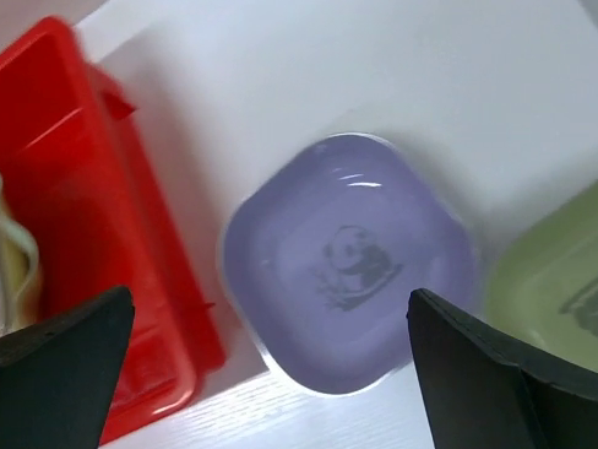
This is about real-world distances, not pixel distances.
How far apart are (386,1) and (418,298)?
0.909ft

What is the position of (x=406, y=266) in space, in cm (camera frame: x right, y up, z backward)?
(7.0, -2.8, -31.7)

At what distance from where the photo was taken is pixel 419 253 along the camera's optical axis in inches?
12.41

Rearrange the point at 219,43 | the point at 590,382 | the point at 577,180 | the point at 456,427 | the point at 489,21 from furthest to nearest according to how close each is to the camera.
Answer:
1. the point at 219,43
2. the point at 489,21
3. the point at 577,180
4. the point at 456,427
5. the point at 590,382

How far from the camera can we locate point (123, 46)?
42.0 centimetres

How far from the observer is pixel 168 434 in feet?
1.160

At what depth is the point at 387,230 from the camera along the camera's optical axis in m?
0.324

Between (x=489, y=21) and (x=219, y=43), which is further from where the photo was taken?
(x=219, y=43)

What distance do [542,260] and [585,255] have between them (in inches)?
0.96

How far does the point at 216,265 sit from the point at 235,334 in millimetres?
53

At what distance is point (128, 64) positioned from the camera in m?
0.416

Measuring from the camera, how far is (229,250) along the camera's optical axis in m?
0.336

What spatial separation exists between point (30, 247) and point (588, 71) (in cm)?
39.4

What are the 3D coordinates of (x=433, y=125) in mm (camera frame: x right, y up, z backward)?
(89, 66, -325)

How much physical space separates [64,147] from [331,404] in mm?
315

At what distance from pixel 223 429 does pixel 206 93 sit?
0.257 m

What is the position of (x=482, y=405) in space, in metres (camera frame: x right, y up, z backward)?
(0.035, -0.035, -0.092)

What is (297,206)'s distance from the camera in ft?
1.127

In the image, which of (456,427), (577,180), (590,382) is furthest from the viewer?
(577,180)

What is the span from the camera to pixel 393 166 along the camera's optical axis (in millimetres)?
321

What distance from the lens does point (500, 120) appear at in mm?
312

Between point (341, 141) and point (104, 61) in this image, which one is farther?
point (104, 61)

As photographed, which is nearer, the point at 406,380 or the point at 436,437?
the point at 436,437
